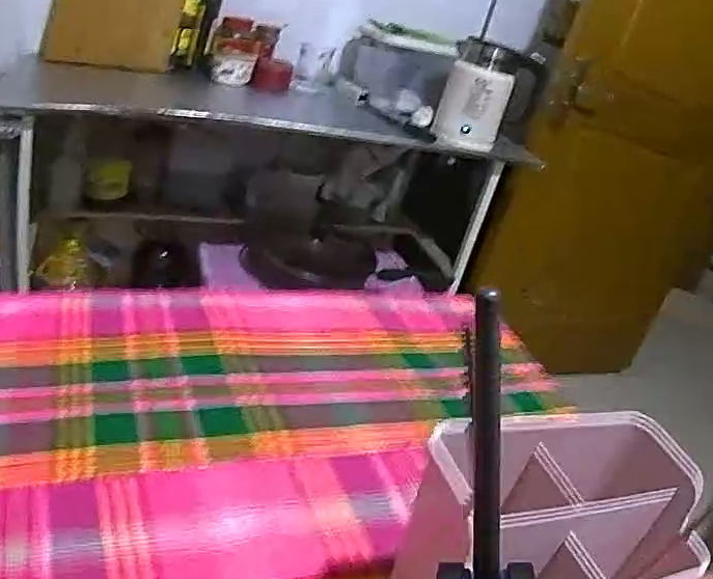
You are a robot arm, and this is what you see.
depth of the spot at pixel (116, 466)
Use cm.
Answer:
39.7 centimeters.
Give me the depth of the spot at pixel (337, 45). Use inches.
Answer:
62.6 inches.
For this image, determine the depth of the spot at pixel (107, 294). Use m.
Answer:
0.582 meters.
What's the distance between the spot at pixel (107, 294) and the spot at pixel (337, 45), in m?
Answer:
1.204 meters.
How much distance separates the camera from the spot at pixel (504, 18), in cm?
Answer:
169.1 centimeters.
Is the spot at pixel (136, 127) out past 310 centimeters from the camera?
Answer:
No.
